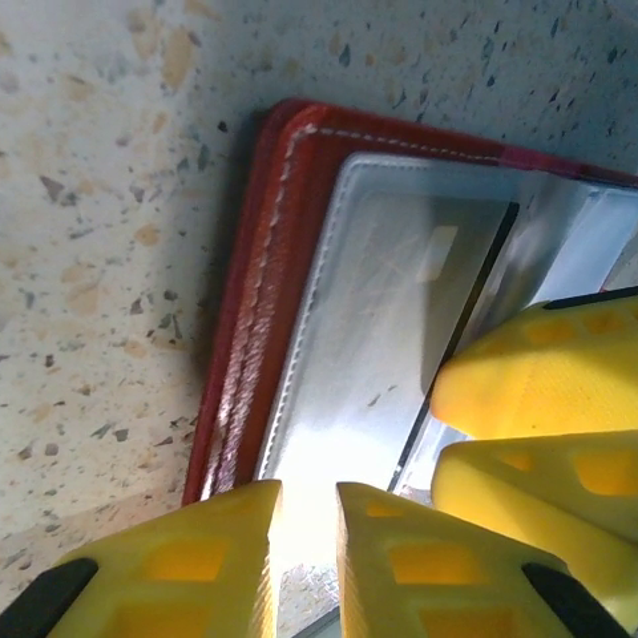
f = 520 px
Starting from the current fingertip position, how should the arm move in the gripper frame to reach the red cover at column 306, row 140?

0.1 centimeters left; 6.3 centimeters up; 0.0 centimeters forward

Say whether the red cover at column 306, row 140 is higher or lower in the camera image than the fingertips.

higher

